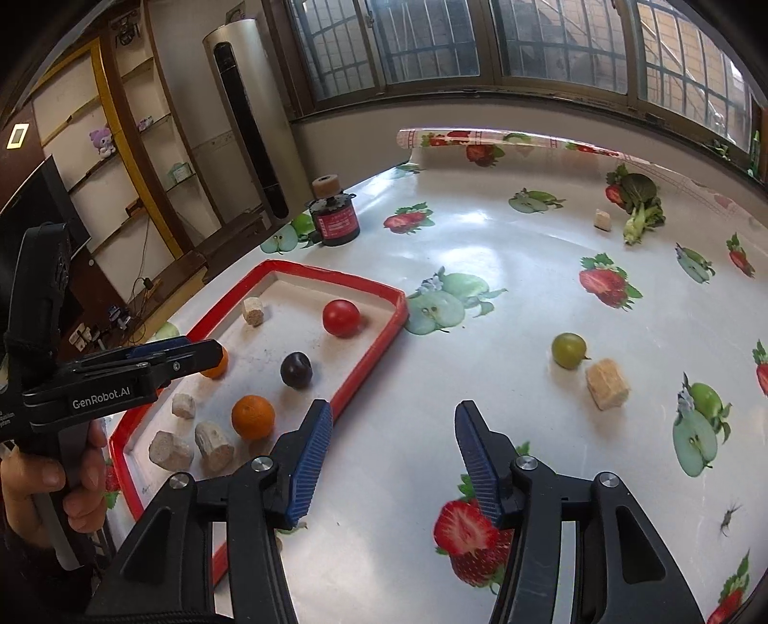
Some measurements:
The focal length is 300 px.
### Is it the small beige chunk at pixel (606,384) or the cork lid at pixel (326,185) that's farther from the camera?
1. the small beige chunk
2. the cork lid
2

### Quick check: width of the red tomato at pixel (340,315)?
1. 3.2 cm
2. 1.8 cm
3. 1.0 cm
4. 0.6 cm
1

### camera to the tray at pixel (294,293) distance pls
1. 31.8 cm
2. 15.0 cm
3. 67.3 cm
1

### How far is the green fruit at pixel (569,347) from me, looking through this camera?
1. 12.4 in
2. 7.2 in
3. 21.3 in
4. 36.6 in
2

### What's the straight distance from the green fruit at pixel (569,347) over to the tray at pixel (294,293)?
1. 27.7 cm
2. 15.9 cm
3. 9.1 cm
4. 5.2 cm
1

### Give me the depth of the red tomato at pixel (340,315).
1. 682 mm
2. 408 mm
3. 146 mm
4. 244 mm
4

